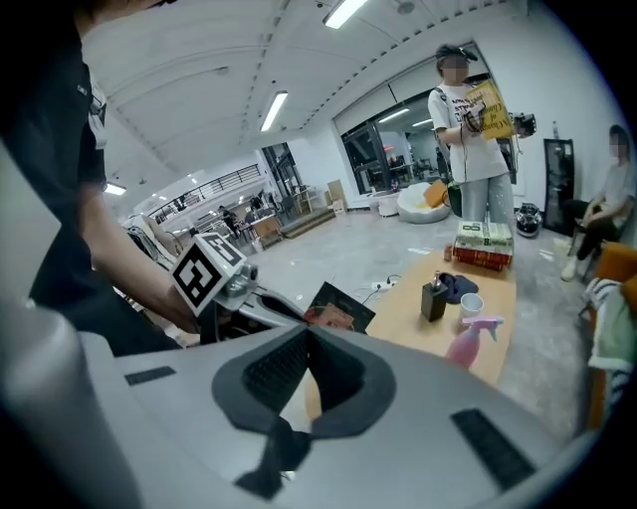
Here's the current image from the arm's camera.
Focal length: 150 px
distance from camera to the point at x=328, y=156 - 145.5 in
the point at x=419, y=334 z distance from camera - 15.7 in
sensor-to-point at x=291, y=292 distance - 69.2 in
measured depth of the point at x=276, y=345 - 3.0 in
depth order the point at x=257, y=314 vs the point at x=297, y=243 - farther - The point at x=297, y=243
the point at x=293, y=309 distance from viewpoint - 8.5 in
